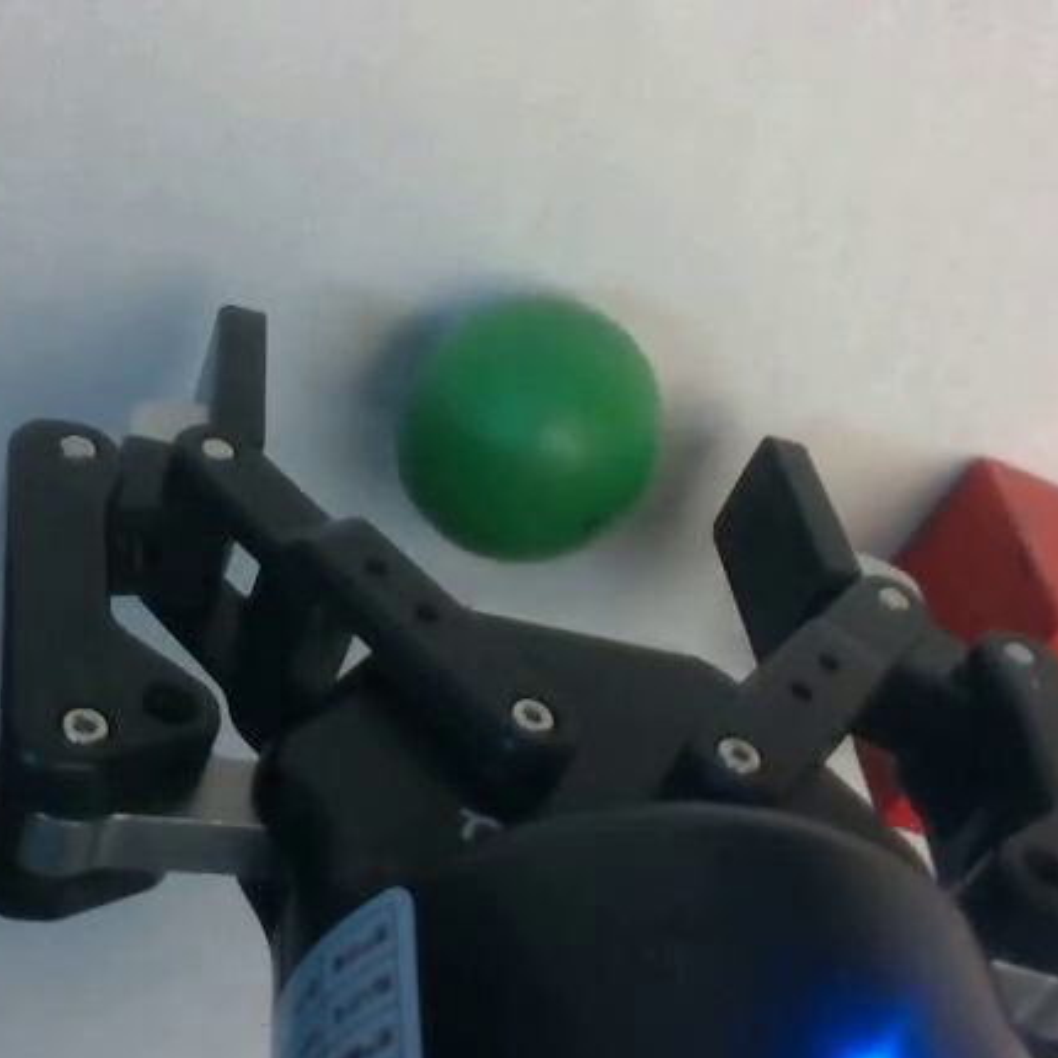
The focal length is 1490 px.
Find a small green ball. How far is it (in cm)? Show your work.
Location: (532, 424)
Edge pixels: (531, 294), (531, 559)
Size in the image = 559 - 294 = 265 px
Actual size ≈ 4.2 cm
Depth = focal length × actual size / size in the image = 1490 × 4.2 / 265 = 23.6 cm
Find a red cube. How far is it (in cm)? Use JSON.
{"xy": [1010, 554], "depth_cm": 25.2}
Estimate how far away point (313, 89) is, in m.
0.237
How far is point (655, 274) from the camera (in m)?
0.252
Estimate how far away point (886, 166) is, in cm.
23.8
